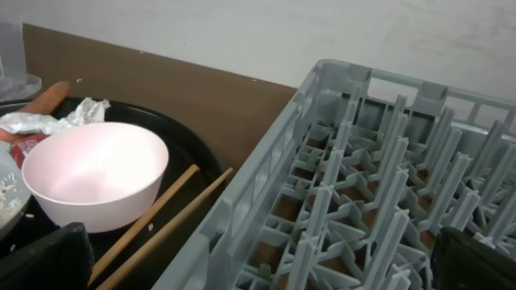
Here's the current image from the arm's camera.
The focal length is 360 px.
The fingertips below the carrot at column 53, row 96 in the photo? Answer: Yep.
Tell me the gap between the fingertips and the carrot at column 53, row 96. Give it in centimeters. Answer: 43.2
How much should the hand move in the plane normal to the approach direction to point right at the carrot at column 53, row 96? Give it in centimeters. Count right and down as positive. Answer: (-25.7, 9.4)
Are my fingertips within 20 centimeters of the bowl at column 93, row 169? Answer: Nope.
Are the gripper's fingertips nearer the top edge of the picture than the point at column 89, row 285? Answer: Yep.
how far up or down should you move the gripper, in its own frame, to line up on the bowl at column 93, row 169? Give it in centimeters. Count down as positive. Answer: 13.2
